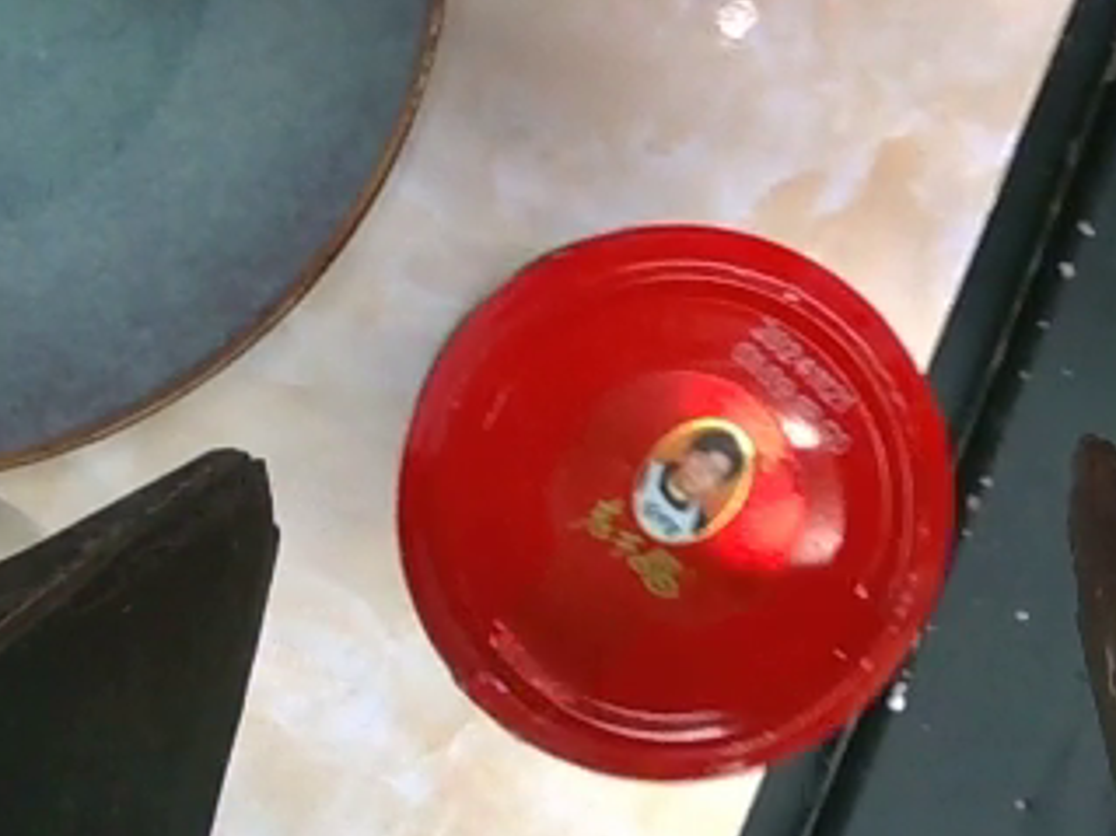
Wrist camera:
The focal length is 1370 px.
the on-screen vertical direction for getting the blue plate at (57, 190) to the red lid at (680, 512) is down
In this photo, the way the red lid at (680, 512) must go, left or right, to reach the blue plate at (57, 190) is left.
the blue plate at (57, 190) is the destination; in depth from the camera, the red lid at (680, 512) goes farther
